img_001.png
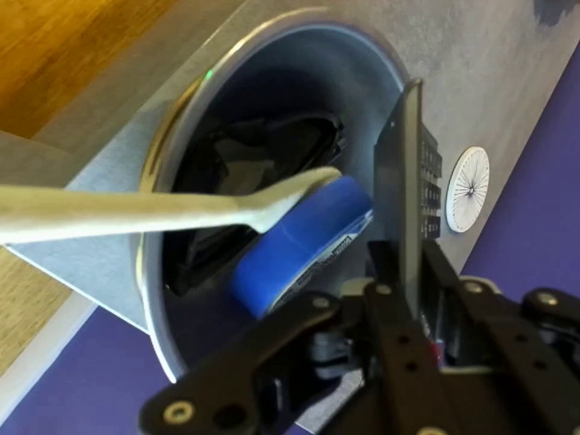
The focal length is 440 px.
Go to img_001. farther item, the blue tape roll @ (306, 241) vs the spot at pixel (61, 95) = spot at pixel (61, 95)
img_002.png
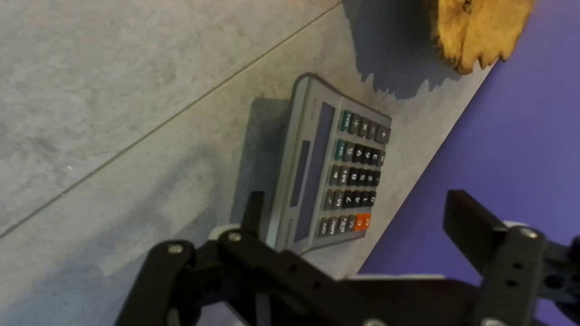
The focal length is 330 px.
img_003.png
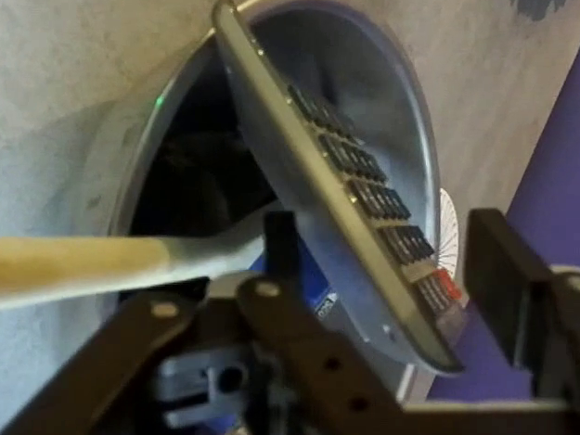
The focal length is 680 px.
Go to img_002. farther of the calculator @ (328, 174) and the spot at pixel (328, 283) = calculator @ (328, 174)
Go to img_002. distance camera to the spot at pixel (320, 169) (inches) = 8
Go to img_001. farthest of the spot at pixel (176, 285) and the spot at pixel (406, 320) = spot at pixel (176, 285)
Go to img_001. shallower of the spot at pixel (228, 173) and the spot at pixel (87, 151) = spot at pixel (87, 151)
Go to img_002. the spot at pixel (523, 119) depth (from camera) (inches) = 16
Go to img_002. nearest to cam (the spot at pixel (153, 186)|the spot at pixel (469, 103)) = spot at pixel (153, 186)
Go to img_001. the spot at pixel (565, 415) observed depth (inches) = 3
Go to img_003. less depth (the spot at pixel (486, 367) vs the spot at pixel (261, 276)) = spot at pixel (261, 276)
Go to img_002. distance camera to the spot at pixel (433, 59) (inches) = 14
